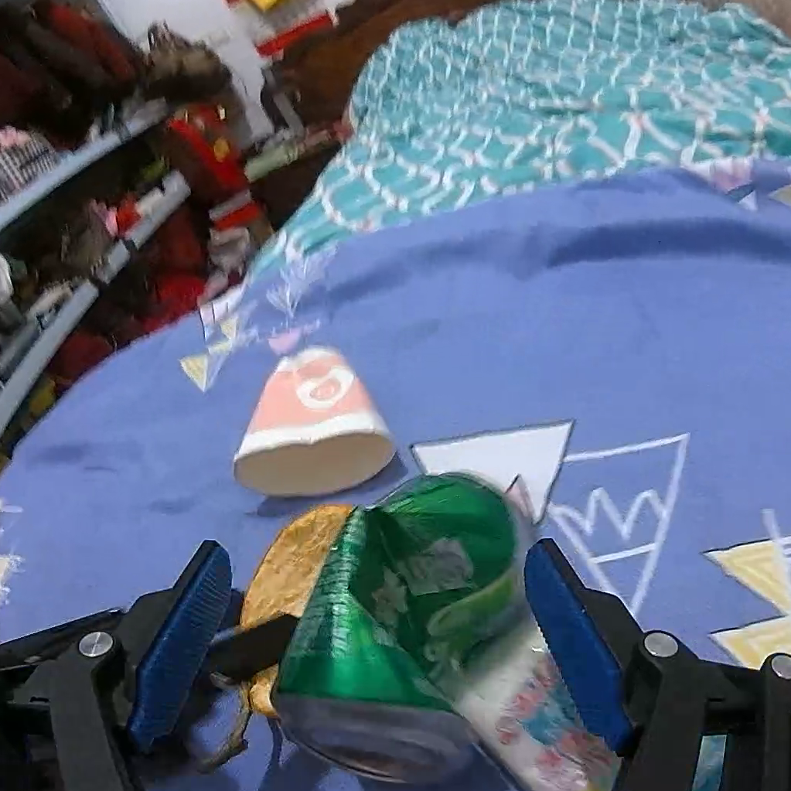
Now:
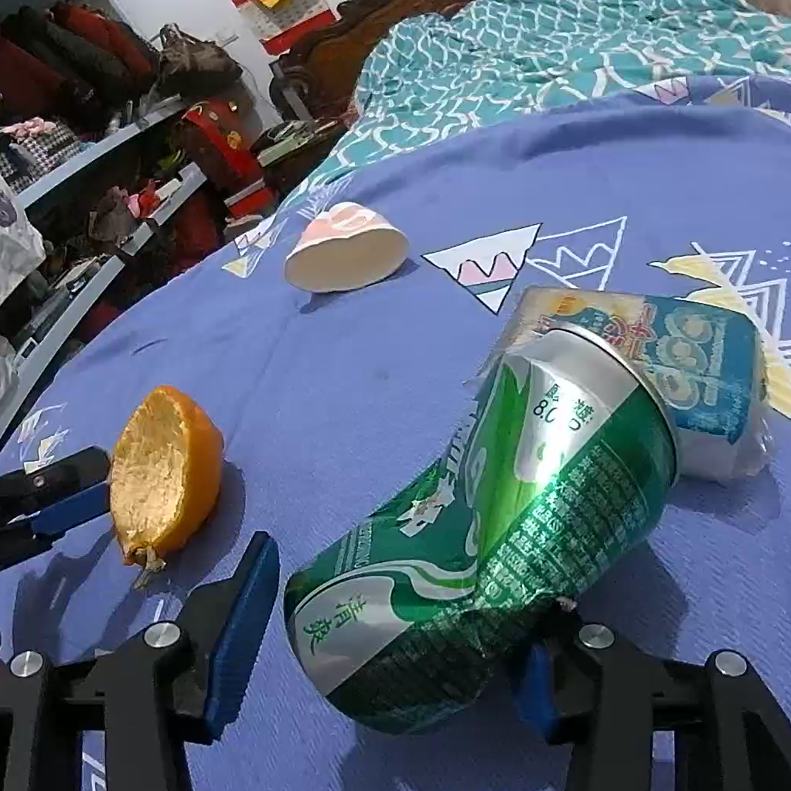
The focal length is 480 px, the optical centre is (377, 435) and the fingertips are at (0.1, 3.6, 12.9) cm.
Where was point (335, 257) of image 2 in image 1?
[295, 463]
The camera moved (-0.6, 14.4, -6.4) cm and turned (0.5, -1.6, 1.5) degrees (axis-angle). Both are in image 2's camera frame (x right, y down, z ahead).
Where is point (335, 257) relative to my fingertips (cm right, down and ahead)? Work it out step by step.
Same point in image 1: (295, 463)
Lens distortion: small
Corrected for the turn = (295, 463) rotated by (-0.5, 1.6, -1.5) degrees = (310, 469)
Shift in y = 469 - 257 = 212 px
Pixels from centre = 469 - 435 = 34 px
Depth = (focal length * move down - pixels from centre * move ahead) / shift = (480 * 14.4 - 34 * (-6.4)) / 212 = (6912 - (-217.6)) / 212 = 7129.6 / 212 = 33.6 cm
Right of the camera: about -3.1 cm
Down from the camera: about -13.1 cm
Offset = (right, down, depth) - fingertips = (-3.1, -13.1, 33.6) - (0.1, 3.6, 12.9) = (-3.2, -16.7, 20.7) cm
Is that point where the fingertips would close? no
